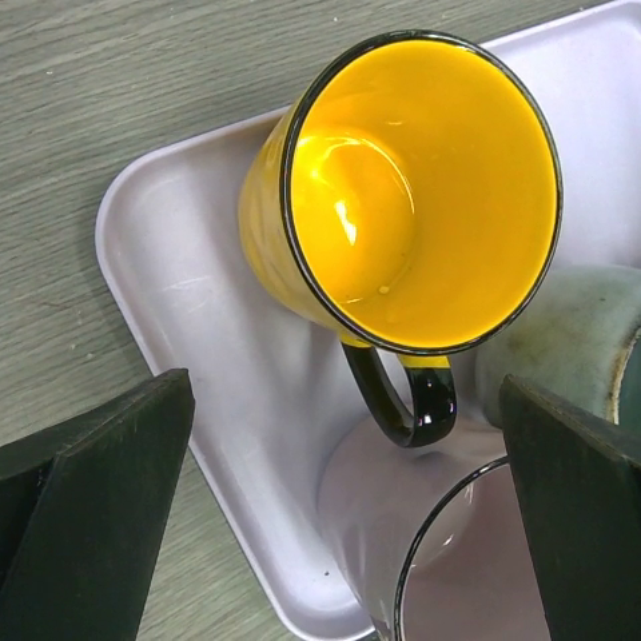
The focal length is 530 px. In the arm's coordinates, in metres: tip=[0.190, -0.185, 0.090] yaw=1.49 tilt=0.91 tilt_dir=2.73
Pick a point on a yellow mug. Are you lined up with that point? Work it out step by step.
Yellow mug: pixel (401, 199)
Where the gripper would land if lowered vertically: (278, 355)
Gap right in the image ≈ 0.049 m
Gap up in the image ≈ 0.065 m
Image right, in the arm's axes = (cos(yaw), sin(yaw)) = (cos(1.49), sin(1.49)) = (0.081, 0.997)
Image up, in the arm's axes = (-sin(yaw), cos(yaw)) = (-0.997, 0.081)
Move = gap right · image right + gap up · image up = 0.049 · (0.081, 0.997) + 0.065 · (-0.997, 0.081) = (-0.061, 0.054) m
Goal = tip + move = (0.190, -0.185) + (-0.061, 0.054) = (0.129, -0.131) m
Distance to move = √((-0.061)² + 0.054²) = 0.081 m
Lined up (within 0.02 m)? 0.081 ≥ 0.02, so no
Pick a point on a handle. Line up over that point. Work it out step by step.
Handle: pixel (415, 428)
Where the gripper would land if lowered vertically: (278, 355)
Gap right in the image ≈ 0.023 m
Gap up in the image ≈ -0.016 m
Image right, in the arm's axes = (cos(yaw), sin(yaw)) = (cos(1.49), sin(1.49)) = (0.081, 0.997)
Image up, in the arm's axes = (-sin(yaw), cos(yaw)) = (-0.997, 0.081)
Move = gap right · image right + gap up · image up = 0.023 · (0.081, 0.997) + (-0.016) · (-0.997, 0.081) = (0.018, 0.022) m
Goal = tip + move = (0.190, -0.185) + (0.018, 0.022) = (0.208, -0.163) m
Distance to move = √(0.018² + 0.022²) = 0.028 m
Lined up to begin with (within 0.02 m)? 0.028 ≥ 0.02, so no
